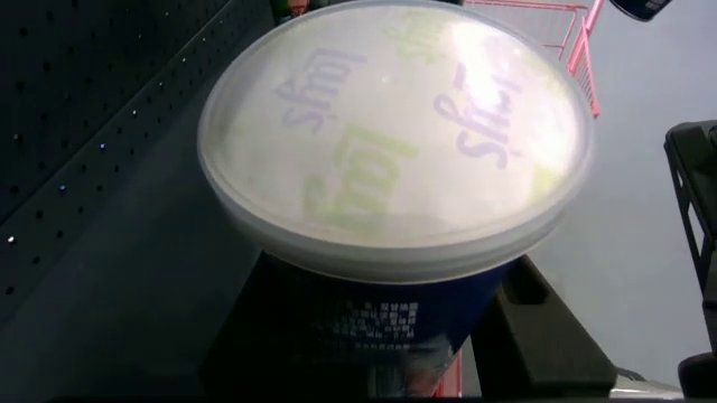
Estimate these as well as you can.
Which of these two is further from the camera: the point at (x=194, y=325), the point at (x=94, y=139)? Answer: Of the point at (x=194, y=325) and the point at (x=94, y=139), the more remote from the camera is the point at (x=94, y=139).
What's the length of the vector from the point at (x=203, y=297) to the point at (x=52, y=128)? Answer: Going straight from the point at (x=203, y=297) to the point at (x=52, y=128) covers 18.1 centimeters.
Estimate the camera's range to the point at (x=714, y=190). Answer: The distance from the camera to the point at (x=714, y=190) comes out to 45.8 centimeters.
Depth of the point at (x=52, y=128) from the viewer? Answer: The point at (x=52, y=128) has a depth from the camera of 28.8 centimeters.
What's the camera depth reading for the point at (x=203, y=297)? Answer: The camera sees the point at (x=203, y=297) at a depth of 27.4 centimeters.
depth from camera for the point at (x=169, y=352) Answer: The point at (x=169, y=352) lies at roughly 25.0 centimeters from the camera.
